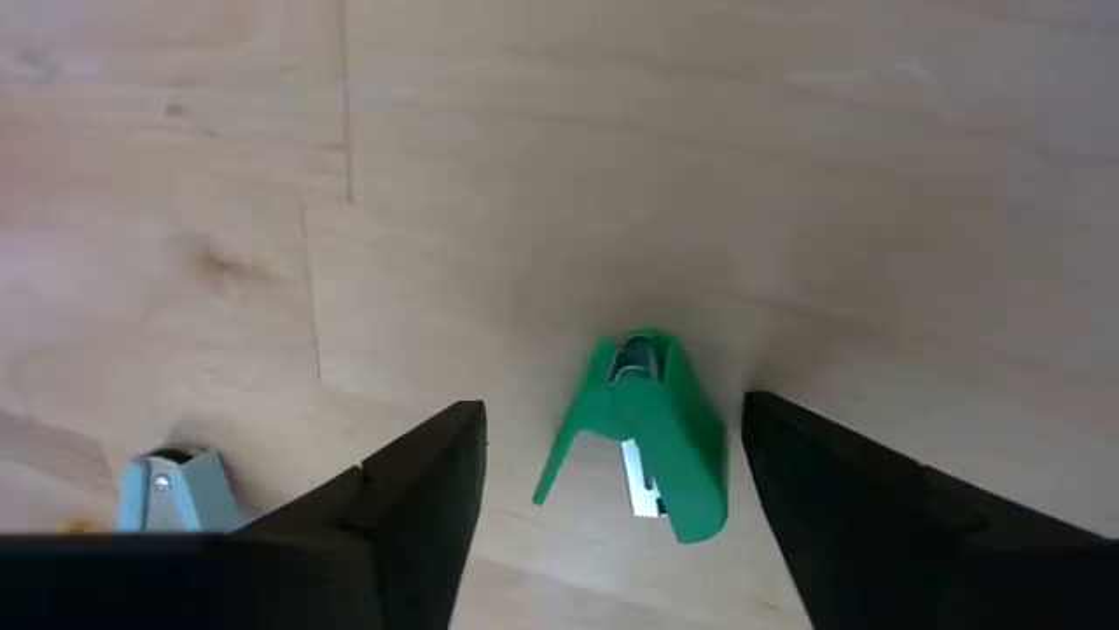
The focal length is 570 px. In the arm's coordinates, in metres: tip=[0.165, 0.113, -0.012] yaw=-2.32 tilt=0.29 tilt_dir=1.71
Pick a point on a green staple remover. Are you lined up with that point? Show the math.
Green staple remover: at (646, 434)
Spot straight below the gripper: (618, 416)
Offset right in the picture ≈ 0.005 m
Offset up in the picture ≈ 0.006 m (measured in the arm's xy plane; from this camera angle, the point appears below the landing spot)
Picture right, in the arm's axes = (cos(yaw), sin(yaw)) = (cos(-2.32), sin(-2.32)) = (-0.681, -0.732)
Picture up, in the arm's axes = (-sin(yaw), cos(yaw)) = (0.732, -0.681)
Move = offset right · picture right + offset up · picture up = 0.005 · (-0.681, -0.732) + 0.006 · (0.732, -0.681) = (0.001, -0.008) m
Target = tip + move = (0.165, 0.113) + (0.001, -0.008) = (0.166, 0.105) m
Distance to move = √(0.001² + (-0.008)²) = 0.008 m
Lined up (within 0.02 m)? 0.008 < 0.02, so yes
